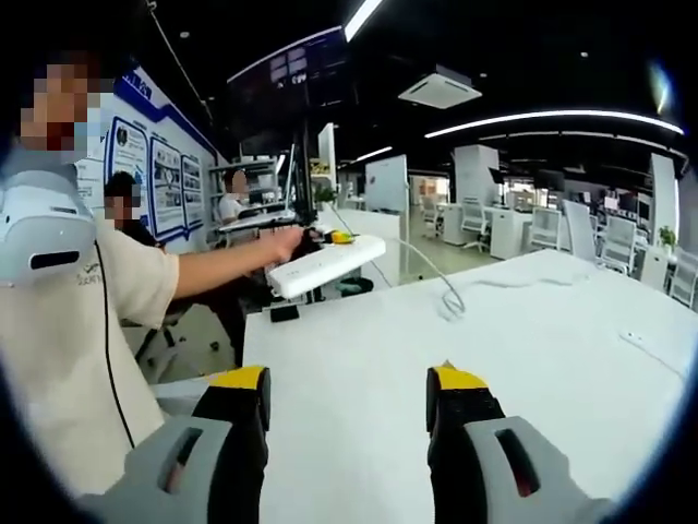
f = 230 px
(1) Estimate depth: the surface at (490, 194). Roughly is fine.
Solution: The depth is 5220 mm.
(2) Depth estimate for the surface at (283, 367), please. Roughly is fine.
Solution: Somewhere near 261 mm.
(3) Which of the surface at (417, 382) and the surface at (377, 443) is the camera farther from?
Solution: Farther: the surface at (417, 382)
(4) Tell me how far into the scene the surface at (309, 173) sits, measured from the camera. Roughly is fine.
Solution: 872 mm, roughly.
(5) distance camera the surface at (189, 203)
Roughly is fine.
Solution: That's 2789 mm.
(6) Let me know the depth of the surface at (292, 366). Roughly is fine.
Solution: It's about 263 mm away.
